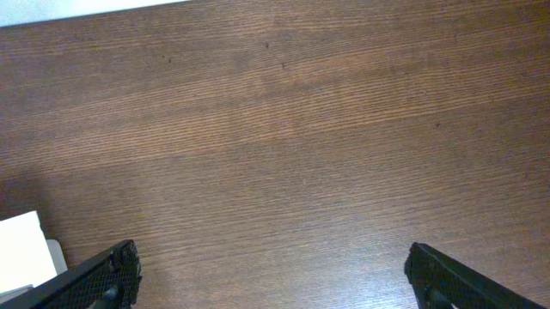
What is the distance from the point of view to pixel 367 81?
0.272 meters

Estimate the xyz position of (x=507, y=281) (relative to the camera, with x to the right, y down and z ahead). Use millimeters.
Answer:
(226, 123, 266)

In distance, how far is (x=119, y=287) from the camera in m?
0.083

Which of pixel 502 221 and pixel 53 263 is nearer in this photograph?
pixel 53 263

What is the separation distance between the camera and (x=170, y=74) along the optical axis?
10.56 inches

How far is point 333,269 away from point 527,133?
0.769ft

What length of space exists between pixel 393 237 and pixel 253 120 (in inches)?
6.85

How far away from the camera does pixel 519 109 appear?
275 mm

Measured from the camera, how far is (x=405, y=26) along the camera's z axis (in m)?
0.276

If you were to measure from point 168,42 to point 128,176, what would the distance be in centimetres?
13.4

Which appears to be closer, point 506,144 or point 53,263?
point 53,263

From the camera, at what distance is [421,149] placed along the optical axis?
0.887ft

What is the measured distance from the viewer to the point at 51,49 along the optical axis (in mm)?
266

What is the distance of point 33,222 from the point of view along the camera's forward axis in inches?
8.50

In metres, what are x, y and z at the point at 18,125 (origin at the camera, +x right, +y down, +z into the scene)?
(-0.241, -0.026, 0.262)

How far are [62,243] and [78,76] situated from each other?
159 mm

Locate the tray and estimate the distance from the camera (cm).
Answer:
[21, 245], 22.3 cm
